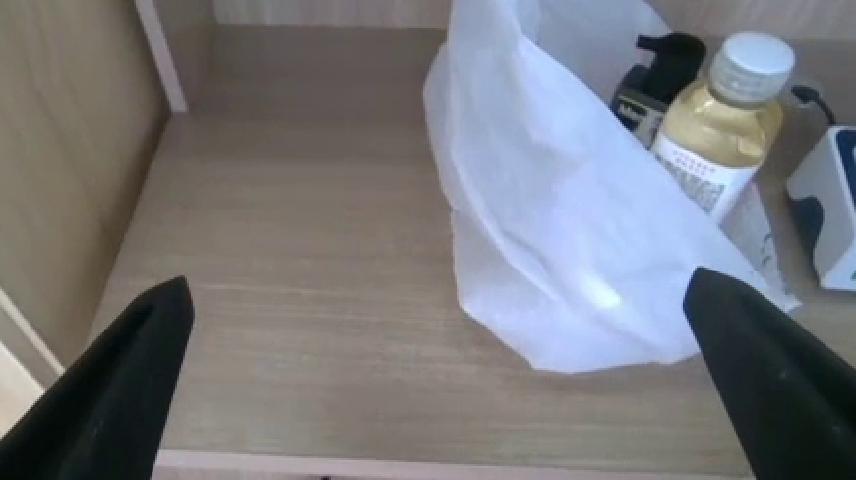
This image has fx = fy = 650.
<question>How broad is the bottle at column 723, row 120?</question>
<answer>I'd say 5.8 centimetres.</answer>
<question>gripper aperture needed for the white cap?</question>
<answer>About 3.9 centimetres, judging by the image.</answer>
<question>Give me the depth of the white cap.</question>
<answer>I'd estimate 35.6 centimetres.</answer>
